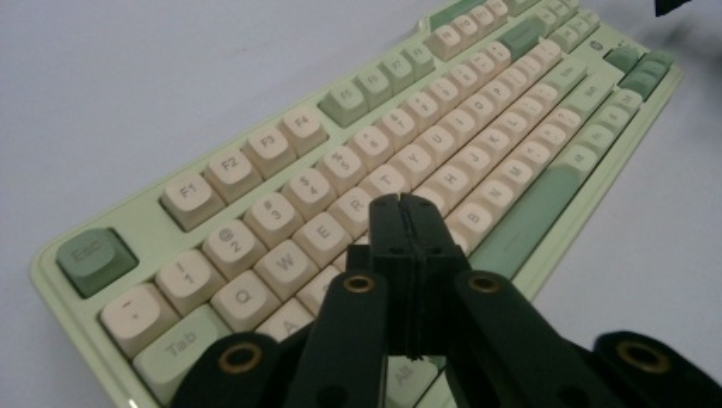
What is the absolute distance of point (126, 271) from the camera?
0.126 m

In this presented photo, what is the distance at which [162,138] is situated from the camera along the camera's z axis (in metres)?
0.195

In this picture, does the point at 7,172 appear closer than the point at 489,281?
No

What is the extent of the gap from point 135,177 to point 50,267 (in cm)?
6.7

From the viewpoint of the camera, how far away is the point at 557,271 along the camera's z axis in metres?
0.179

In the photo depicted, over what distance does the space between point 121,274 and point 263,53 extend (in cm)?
17.1

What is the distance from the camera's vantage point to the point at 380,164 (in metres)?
0.166

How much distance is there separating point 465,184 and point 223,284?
107mm

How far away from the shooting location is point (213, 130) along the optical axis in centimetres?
20.2

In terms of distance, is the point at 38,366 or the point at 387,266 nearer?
the point at 387,266

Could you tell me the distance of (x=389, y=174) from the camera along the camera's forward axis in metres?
0.160

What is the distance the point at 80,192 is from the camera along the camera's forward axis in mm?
172

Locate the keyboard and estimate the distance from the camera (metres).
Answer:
[358,182], 0.160 metres

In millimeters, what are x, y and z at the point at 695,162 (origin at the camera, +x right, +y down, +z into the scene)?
(212, -27, 233)

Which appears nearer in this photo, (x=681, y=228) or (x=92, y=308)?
(x=92, y=308)

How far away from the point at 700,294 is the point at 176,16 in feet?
1.154

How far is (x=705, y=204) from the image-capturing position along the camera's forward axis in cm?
21.5

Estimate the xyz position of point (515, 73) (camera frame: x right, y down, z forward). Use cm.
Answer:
(8.9, -7.6, 21.2)
